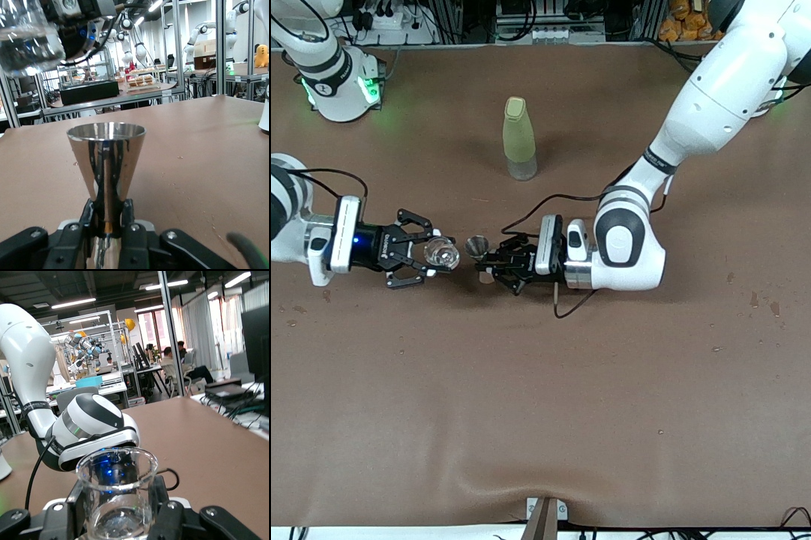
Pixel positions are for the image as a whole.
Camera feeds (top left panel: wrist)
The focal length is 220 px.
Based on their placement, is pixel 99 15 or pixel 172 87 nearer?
pixel 99 15

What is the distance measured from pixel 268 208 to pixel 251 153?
0.21 meters

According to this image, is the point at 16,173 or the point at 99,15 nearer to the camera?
the point at 99,15

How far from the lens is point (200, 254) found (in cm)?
9.6

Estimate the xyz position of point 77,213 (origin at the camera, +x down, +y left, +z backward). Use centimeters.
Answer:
(14.0, 10.1, -38.0)

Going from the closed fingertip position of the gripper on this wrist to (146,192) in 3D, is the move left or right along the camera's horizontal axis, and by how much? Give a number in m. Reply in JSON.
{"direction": "right", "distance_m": 0.041}

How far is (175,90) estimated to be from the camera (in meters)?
1.85

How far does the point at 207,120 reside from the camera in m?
0.82

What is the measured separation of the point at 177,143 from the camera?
64.4 centimetres

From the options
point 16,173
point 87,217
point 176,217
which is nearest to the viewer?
point 87,217

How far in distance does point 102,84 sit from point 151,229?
1.71m

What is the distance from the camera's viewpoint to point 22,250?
0.10 meters

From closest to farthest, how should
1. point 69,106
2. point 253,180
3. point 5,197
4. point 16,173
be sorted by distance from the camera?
1. point 253,180
2. point 5,197
3. point 16,173
4. point 69,106

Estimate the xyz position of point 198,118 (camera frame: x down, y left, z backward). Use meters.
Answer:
(-0.060, -0.247, -0.854)

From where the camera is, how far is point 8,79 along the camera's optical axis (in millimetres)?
1089

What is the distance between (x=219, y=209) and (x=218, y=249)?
0.08m

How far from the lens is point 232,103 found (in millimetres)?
1020

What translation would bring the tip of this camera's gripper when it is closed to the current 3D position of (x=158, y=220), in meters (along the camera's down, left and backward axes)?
(0.071, -0.057, -0.177)

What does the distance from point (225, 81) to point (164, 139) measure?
30.19 inches

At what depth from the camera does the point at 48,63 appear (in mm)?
204

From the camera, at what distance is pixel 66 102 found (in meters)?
1.72

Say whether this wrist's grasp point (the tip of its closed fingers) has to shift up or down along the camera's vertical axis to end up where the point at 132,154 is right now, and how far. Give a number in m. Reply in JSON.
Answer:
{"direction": "up", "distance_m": 0.052}

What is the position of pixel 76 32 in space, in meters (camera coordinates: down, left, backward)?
(-0.125, 0.071, -0.262)

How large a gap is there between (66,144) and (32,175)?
22.0 centimetres

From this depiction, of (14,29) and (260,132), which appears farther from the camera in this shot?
(260,132)

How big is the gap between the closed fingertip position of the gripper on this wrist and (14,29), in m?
0.18

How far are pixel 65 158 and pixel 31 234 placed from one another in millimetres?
558
